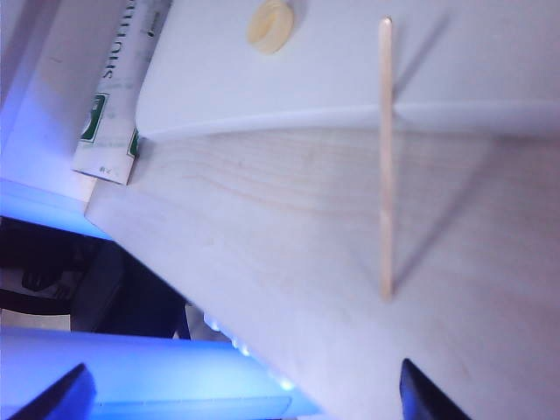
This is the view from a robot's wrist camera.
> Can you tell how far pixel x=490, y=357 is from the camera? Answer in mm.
Somewhere near 176 millimeters.
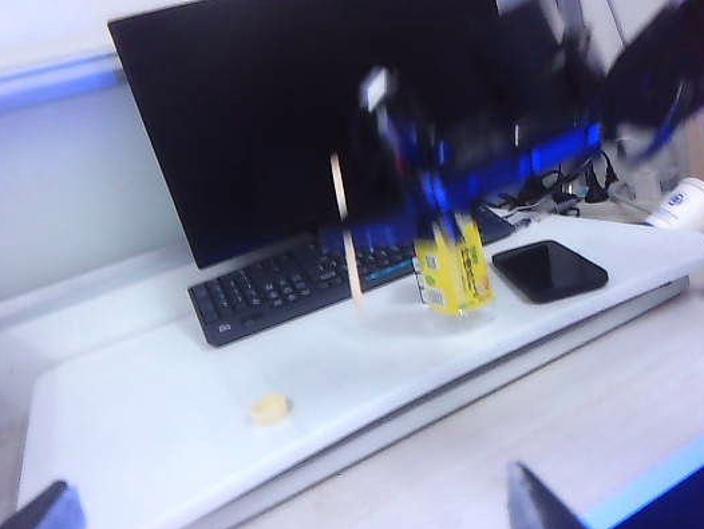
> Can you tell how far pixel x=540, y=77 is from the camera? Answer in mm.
Somewhere near 394 millimeters.
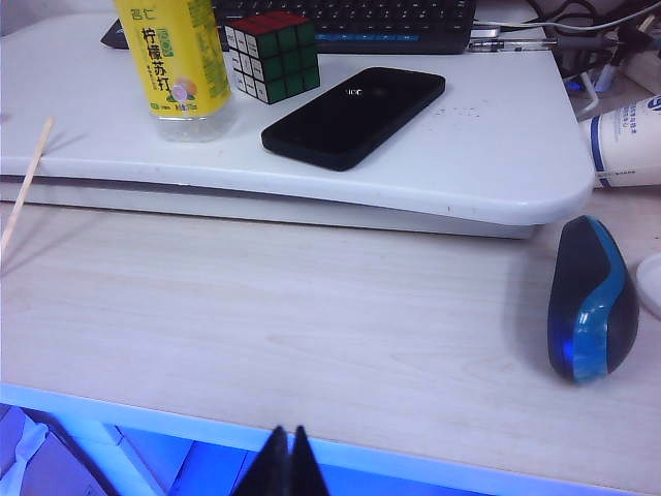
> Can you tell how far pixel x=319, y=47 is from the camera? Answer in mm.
Somewhere near 506 millimeters.
